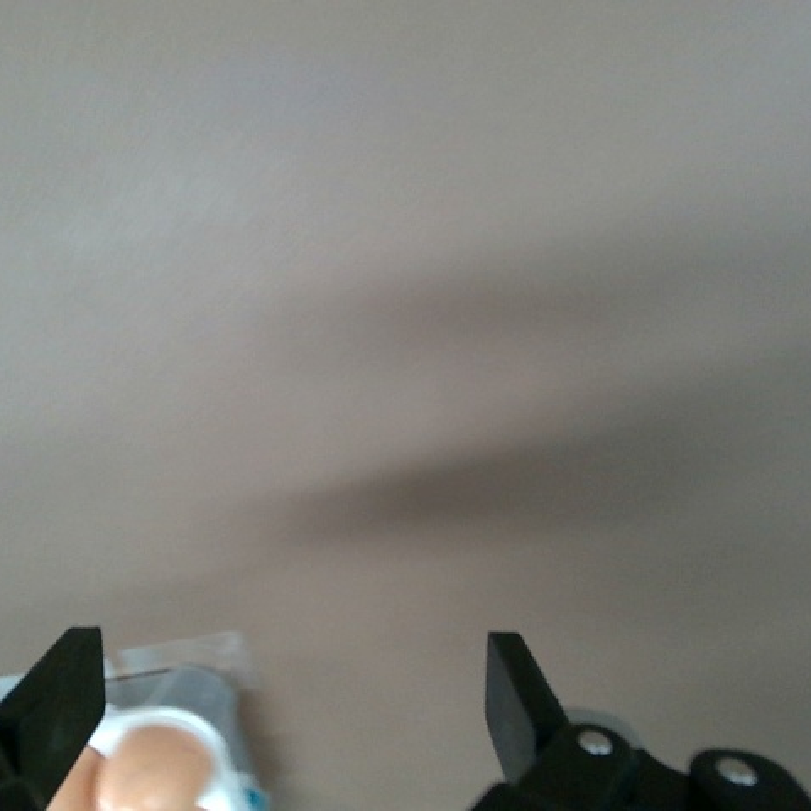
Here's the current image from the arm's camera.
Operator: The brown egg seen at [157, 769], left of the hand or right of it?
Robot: left
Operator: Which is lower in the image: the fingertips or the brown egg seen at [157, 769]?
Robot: the brown egg seen at [157, 769]
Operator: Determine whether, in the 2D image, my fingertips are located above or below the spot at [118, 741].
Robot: above
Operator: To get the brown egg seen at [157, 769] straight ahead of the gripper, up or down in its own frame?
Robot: down
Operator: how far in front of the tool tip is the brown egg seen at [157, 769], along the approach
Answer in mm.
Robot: 84
